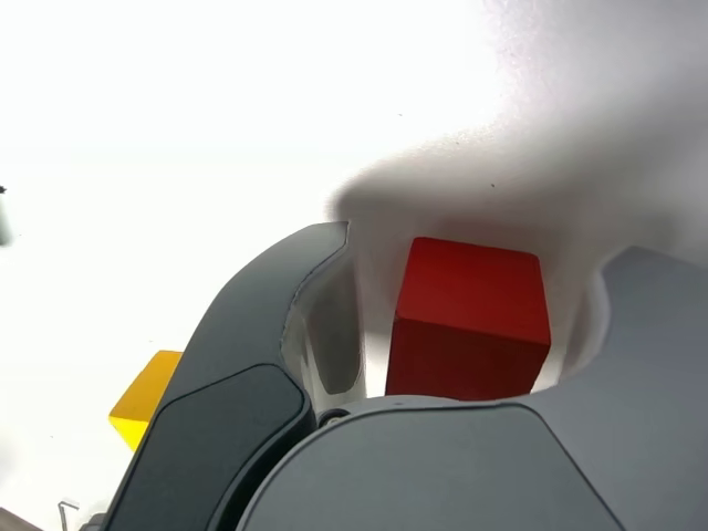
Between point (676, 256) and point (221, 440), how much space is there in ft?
0.440

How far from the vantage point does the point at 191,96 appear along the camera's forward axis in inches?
5.24

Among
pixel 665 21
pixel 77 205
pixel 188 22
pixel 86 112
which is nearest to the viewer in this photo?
pixel 665 21

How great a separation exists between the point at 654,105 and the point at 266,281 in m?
0.104

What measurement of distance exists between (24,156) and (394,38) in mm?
147

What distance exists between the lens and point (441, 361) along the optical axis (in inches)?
4.68

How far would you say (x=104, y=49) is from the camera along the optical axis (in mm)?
131

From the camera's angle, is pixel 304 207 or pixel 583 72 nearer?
pixel 583 72

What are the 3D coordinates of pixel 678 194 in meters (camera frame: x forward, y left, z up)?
(0.116, -0.089, 0.020)

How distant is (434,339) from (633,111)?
7.6 centimetres

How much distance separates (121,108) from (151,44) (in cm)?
2.6

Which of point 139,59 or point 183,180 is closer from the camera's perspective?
point 139,59

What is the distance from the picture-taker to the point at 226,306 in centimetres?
9.2

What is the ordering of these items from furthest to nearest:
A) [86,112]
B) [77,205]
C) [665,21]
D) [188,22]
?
[77,205] → [86,112] → [188,22] → [665,21]

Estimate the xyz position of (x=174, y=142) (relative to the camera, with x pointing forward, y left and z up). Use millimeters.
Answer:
(144, 59, 42)

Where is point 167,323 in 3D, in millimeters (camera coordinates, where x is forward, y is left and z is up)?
(205, 87, -27)

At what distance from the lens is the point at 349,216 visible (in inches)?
5.74

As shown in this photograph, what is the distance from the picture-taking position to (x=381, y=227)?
0.145 metres

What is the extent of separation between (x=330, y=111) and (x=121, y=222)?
0.103 m

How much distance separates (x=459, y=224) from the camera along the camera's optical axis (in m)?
0.138

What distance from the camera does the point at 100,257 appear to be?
18.9 centimetres

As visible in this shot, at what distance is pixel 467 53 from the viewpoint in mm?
108

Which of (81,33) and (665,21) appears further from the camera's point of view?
(81,33)
